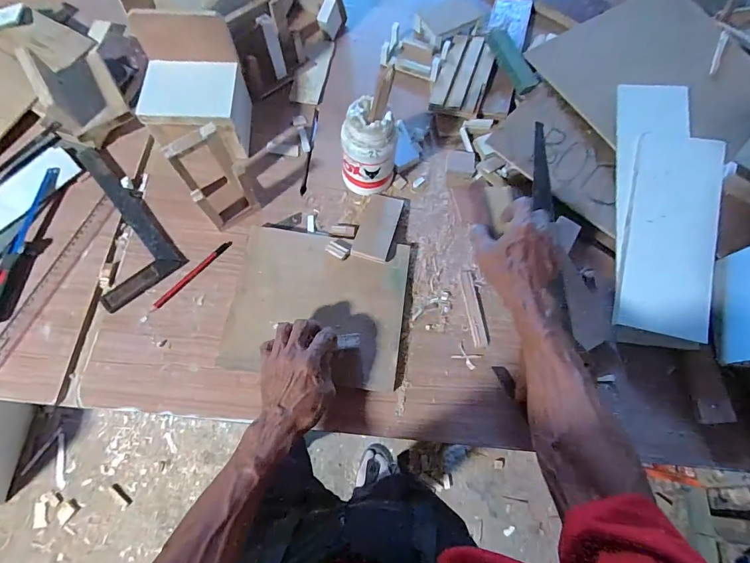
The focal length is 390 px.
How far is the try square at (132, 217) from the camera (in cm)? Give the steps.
Edge pixels: (61, 140), (159, 282)
Real size across the line of sight ~ 25.3 cm
Size in pixels = sqrt((159 - 61)**2 + (282 - 140)**2) = 173 px
Depth = focal length * real size / size in pixels = 390 * 25.3 / 173 = 57.0 cm
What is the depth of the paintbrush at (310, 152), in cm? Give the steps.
Edge pixels: (317, 108), (302, 196)
Real size across the line of sight ~ 14.7 cm
Size in pixels = sqrt((317 - 302)**2 + (196 - 108)**2) = 89 px
Depth = focal length * real size / size in pixels = 390 * 14.7 / 89 = 64.4 cm
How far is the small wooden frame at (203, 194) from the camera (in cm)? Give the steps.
Edge pixels: (184, 134), (236, 221)
Real size across the line of sight ~ 13.8 cm
Size in pixels = sqrt((236 - 184)**2 + (221 - 134)**2) = 101 px
Depth = focal length * real size / size in pixels = 390 * 13.8 / 101 = 53.3 cm
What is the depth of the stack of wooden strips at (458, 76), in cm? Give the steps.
Edge pixels: (480, 35), (450, 114)
Real size across the line of sight ~ 14.6 cm
Size in pixels = sqrt((480 - 450)**2 + (114 - 35)**2) = 85 px
Depth = focal length * real size / size in pixels = 390 * 14.6 / 85 = 67.0 cm
